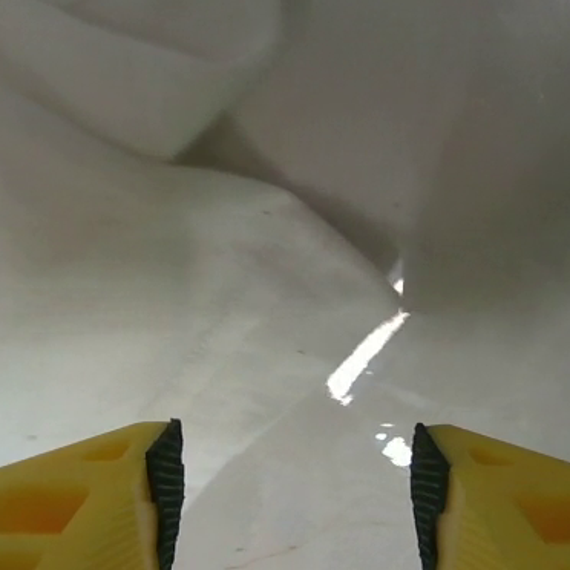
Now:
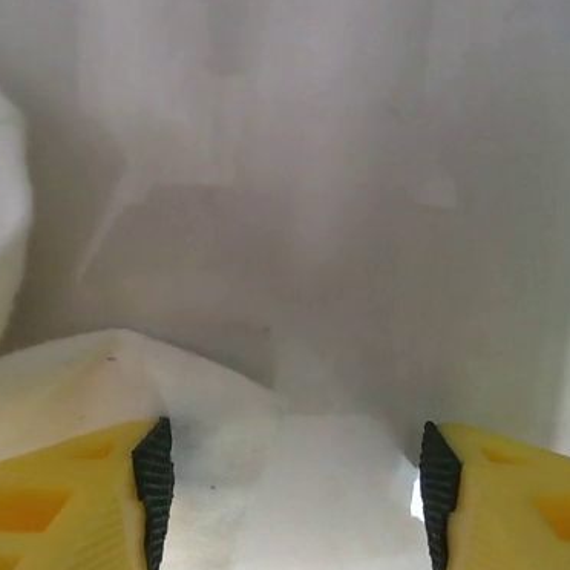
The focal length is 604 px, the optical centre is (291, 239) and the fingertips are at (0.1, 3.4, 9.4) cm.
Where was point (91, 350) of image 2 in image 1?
[253, 199]
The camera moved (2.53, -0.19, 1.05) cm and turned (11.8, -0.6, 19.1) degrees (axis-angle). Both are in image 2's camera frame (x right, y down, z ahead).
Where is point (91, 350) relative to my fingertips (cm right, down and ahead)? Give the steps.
Match in image 1: (253, 199)
Lens distortion: small
Without the rotation = (253, 199) rotated by (-11.8, 0.6, -19.1) degrees = (269, 335)
Parallax in x = 269 - 91 = 178 px
Pixels from centre = 269 - 291 = -22 px
Depth = (focal length * move right - pixels from centre * move ahead) / parallax = (604 * 2.53 - (-22) * 1.05) / 178 = (1528.12 - (-23.1)) / 178 = 1551.22 / 178 = 8.7 cm
Right of the camera = (x - centre x) * depth / focal length = (91 - 291) * 8.7 / 604 = -2.9 cm
Down from the camera = (y - centre y) * depth / focal length = (350 - 239) * 8.7 / 604 = 1.6 cm
From the fingertips = (right, down, depth) - fingertips = (-2.9, 1.6, 8.7) - (0.1, 3.4, 9.4) = (-3.0, -1.8, -0.7) cm
Would the fingertips close on that exact spot? no
